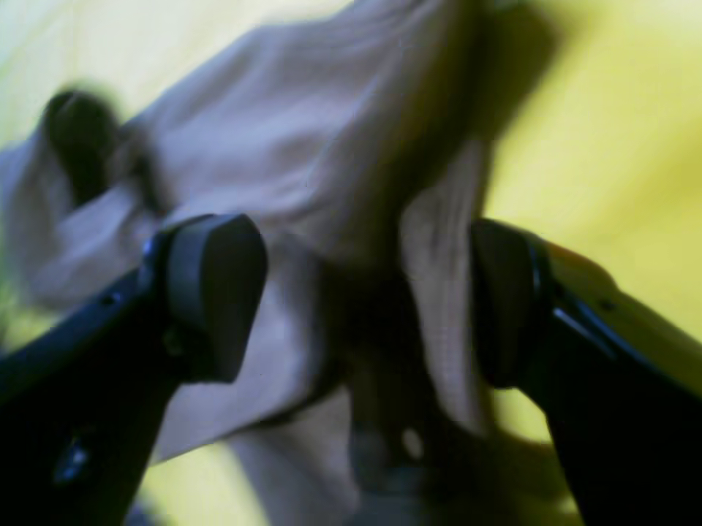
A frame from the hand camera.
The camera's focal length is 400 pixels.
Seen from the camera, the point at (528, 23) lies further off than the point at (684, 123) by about 0.8 inches.
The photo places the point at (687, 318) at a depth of 3.4 inches.
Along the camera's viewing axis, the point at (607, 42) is 3.9 inches out.
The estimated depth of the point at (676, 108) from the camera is 3.5 inches.
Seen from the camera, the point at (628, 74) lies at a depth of 3.8 inches.
